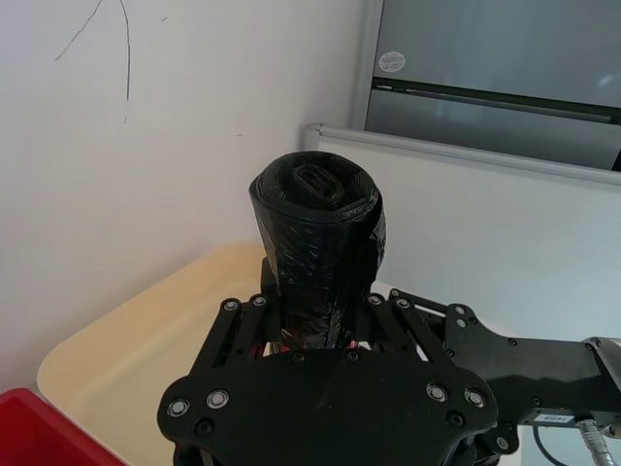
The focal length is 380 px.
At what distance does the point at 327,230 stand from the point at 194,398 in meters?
0.065

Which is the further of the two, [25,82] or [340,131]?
[340,131]

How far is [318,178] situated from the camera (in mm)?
143

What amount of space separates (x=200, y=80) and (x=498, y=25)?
2.542 ft

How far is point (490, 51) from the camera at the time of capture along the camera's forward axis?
3.026 ft

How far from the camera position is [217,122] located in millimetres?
534

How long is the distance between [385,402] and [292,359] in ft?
0.100

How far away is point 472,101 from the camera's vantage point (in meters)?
0.982

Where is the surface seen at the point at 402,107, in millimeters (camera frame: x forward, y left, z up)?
(1032, -243, 324)

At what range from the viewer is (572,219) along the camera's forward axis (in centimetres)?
61.8

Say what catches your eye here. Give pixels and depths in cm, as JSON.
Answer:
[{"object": "scuffed white wall", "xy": [147, 194], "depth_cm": 46.8}]

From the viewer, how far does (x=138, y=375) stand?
0.421 meters

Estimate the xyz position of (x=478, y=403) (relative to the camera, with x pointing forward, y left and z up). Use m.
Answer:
(0.107, -0.047, -0.050)

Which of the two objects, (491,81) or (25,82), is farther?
(491,81)

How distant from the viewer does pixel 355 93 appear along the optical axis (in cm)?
94.4

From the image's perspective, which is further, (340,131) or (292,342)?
(340,131)

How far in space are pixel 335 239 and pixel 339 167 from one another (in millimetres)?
29

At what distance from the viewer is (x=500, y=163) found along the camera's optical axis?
61.1 centimetres
